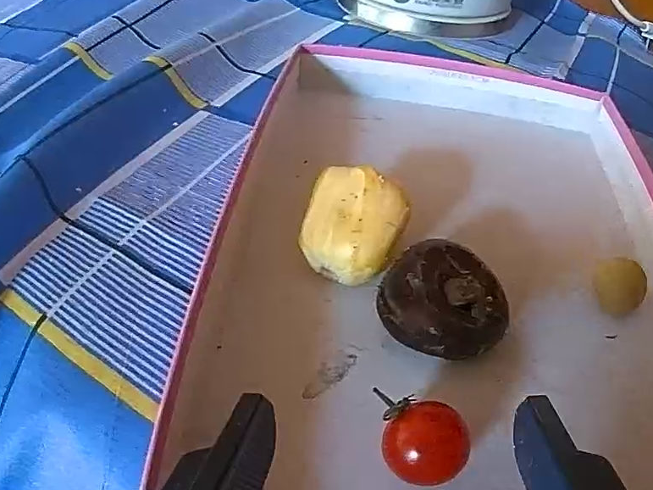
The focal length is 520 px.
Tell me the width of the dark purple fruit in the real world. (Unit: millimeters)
43
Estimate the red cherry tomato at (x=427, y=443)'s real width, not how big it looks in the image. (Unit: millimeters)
25
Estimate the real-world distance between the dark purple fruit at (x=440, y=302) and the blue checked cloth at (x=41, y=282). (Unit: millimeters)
160
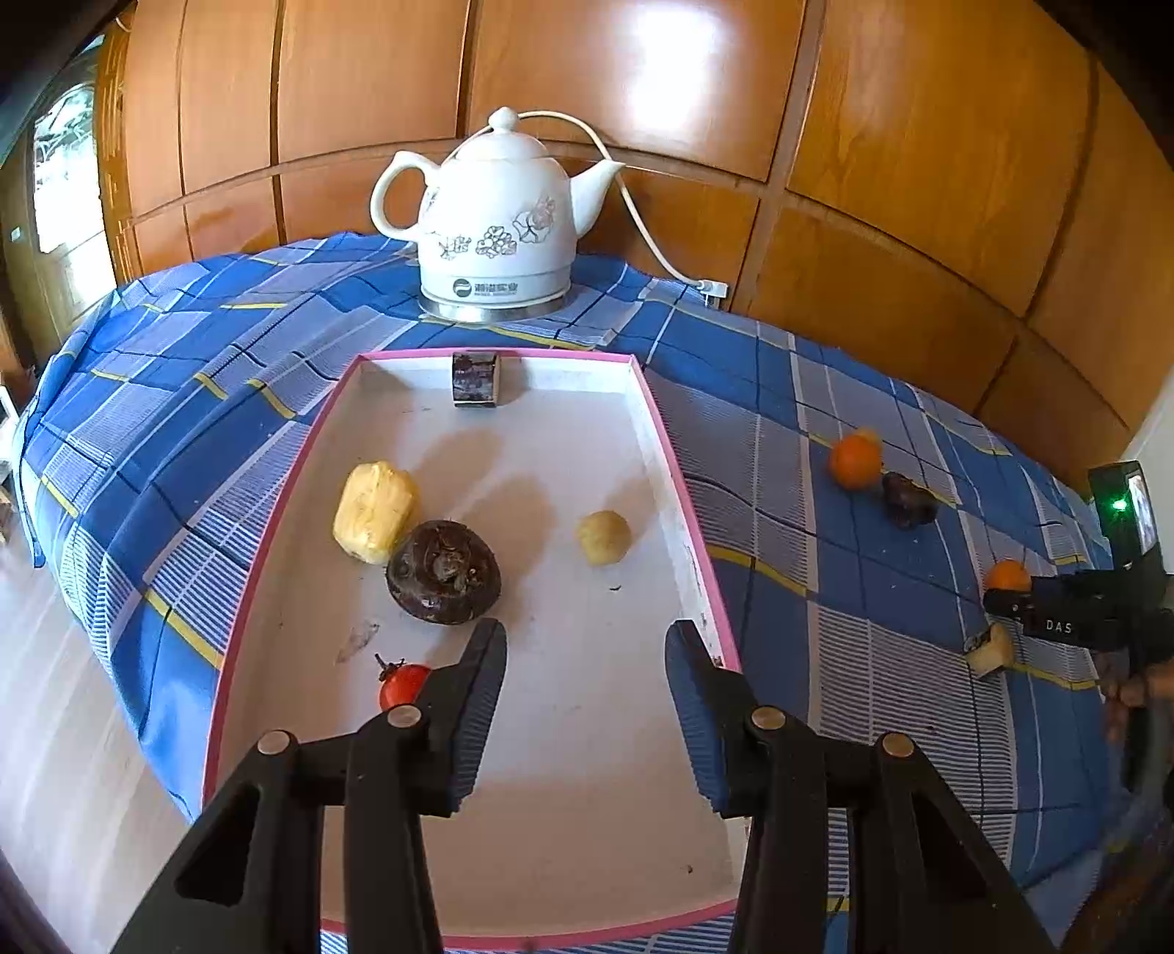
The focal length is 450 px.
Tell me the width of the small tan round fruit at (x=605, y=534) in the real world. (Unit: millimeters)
23
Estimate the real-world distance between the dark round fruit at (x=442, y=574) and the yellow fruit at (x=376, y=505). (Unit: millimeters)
48
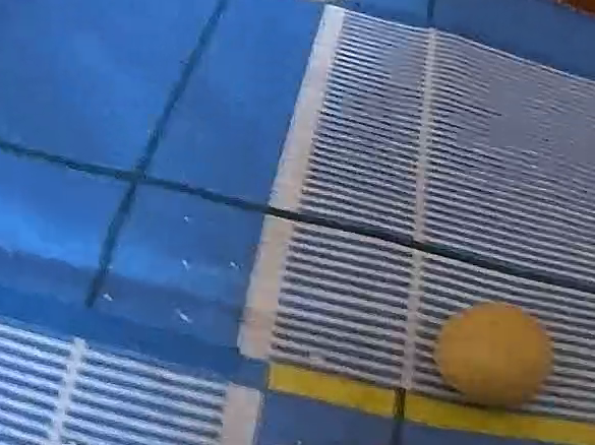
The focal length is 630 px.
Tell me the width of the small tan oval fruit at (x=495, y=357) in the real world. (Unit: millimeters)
28
